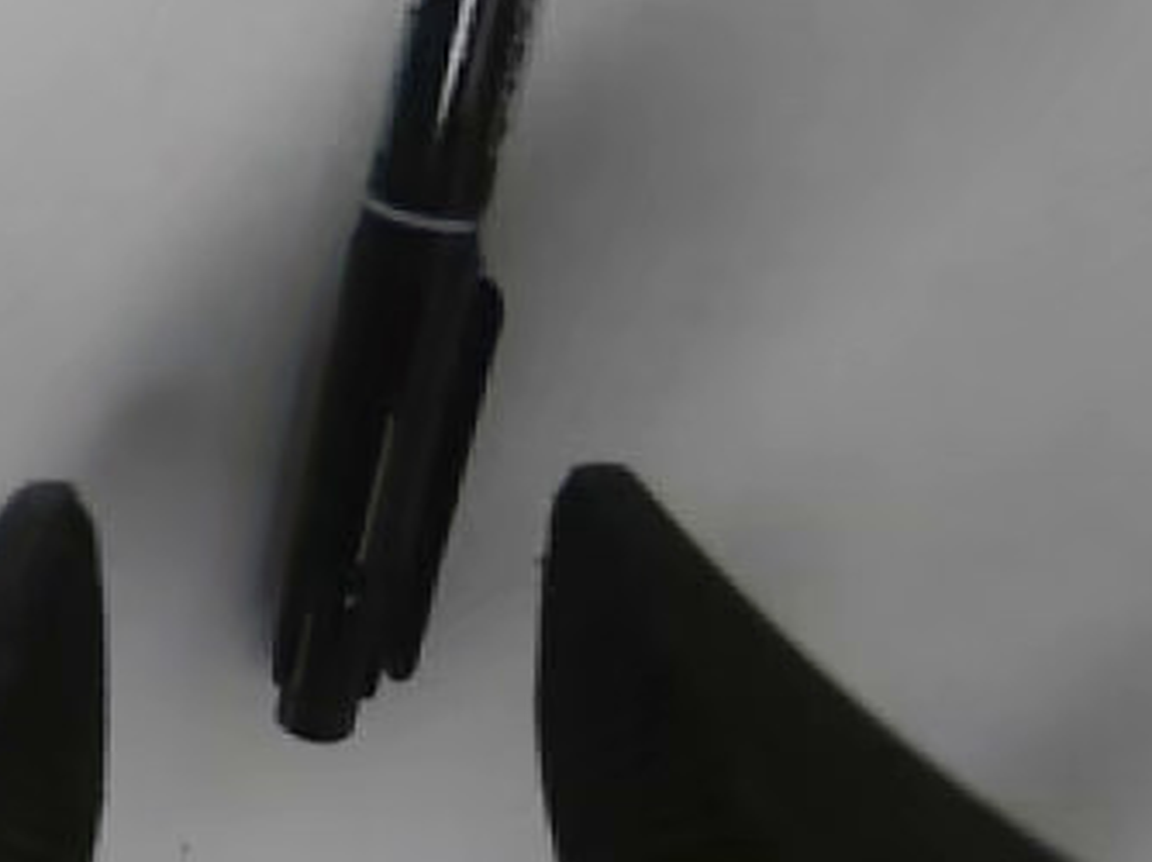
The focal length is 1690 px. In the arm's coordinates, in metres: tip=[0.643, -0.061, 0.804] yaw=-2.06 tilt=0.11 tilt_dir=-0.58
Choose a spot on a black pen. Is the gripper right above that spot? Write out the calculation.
Black pen: at (477, 70)
Spot straight below the gripper: (324, 504)
Error right in the picture ≈ 0.012 m
Error up in the picture ≈ 0.036 m
Picture right, in the arm's axes = (cos(yaw), sin(yaw)) = (cos(-2.06), sin(-2.06)) = (-0.470, -0.883)
Picture up, in the arm's axes = (-sin(yaw), cos(yaw)) = (0.883, -0.470)
Move = error right × picture right + error up × picture up = 0.012 × (-0.470, -0.883) + 0.036 × (0.883, -0.470) = (0.026, -0.028) m
New position = tip + move = (0.643, -0.061) + (0.026, -0.028) = (0.669, -0.089) m
Distance to move = √(0.026² + (-0.028)²) = 0.038 m
Lined up (within 0.02 m)? 0.038 ≥ 0.02, so no
